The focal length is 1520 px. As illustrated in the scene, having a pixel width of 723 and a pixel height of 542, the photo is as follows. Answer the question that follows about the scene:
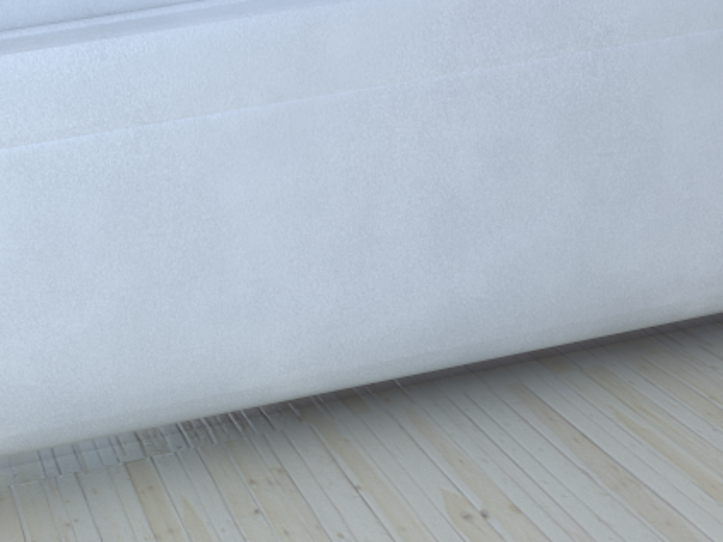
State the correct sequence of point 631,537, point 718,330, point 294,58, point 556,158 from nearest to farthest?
point 631,537 < point 294,58 < point 556,158 < point 718,330

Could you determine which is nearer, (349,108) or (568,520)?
(568,520)

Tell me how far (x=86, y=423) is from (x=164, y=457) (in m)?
0.13

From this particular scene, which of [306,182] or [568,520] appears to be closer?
[568,520]

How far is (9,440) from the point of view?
1.89 metres

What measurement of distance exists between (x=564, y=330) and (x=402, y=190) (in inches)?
13.0

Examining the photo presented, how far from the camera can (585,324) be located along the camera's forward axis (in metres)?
2.11

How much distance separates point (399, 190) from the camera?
6.37 feet

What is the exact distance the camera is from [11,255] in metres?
1.80

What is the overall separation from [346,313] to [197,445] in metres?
0.27

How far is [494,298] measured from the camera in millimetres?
2031

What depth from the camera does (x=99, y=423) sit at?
1.93m

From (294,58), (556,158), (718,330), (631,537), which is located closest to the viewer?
(631,537)

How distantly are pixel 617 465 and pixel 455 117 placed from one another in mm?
473

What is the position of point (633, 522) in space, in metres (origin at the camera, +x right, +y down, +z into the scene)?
(0.30, 0.28, 1.75)

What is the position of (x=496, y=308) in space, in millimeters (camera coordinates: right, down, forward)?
(177, 50, 2041)

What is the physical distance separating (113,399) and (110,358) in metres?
0.06

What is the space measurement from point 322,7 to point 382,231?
0.98ft

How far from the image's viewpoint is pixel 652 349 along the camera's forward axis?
2.21 metres

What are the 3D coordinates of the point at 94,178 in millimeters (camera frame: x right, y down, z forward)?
(-322, -112, 1808)

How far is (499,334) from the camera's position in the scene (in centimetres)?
207

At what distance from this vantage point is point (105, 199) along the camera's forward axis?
1821mm

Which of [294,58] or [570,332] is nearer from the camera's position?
[294,58]
